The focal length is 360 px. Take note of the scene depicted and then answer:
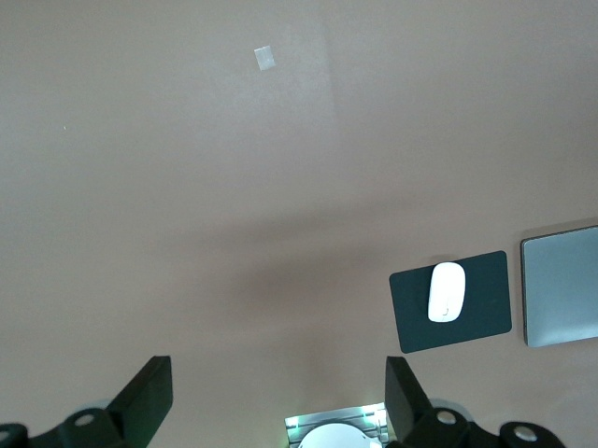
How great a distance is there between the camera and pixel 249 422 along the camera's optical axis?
0.70m

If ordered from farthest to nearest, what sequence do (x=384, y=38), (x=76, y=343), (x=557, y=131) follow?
1. (x=76, y=343)
2. (x=557, y=131)
3. (x=384, y=38)

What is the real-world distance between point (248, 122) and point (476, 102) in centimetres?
35.6

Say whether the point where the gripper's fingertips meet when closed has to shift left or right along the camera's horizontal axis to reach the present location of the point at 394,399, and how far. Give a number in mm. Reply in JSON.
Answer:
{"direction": "right", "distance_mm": 45}

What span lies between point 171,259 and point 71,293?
0.19m

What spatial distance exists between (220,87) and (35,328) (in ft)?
1.76

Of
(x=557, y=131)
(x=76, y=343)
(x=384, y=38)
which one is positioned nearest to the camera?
(x=384, y=38)

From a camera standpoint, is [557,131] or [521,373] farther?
[521,373]

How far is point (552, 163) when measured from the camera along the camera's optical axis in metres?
0.58

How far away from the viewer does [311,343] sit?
660mm

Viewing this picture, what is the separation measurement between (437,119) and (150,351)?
636 mm

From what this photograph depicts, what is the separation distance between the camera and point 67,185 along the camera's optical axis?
0.58 meters

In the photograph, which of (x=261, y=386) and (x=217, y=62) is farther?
(x=261, y=386)

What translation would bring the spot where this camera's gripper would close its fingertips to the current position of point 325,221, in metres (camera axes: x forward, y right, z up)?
(0.438, 0.050, 0.073)

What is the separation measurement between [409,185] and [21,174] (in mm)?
623

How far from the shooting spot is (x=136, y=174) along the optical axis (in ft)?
1.89

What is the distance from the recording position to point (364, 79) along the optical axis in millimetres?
547

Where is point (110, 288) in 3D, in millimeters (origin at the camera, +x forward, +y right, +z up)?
(626, -333, -106)

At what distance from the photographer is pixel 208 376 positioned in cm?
67.4

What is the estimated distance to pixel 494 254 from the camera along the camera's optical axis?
620 mm

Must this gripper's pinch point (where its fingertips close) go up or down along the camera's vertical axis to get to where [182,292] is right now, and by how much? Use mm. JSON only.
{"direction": "down", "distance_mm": 50}

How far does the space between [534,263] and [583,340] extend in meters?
0.20

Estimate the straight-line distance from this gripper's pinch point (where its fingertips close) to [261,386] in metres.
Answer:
0.57

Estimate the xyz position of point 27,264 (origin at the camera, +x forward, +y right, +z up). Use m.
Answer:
(0.612, -0.468, -0.062)

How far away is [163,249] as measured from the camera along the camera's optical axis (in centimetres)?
60.9

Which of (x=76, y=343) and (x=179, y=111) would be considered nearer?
(x=179, y=111)

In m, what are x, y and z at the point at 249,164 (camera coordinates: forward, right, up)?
(0.576, -0.083, 0.101)
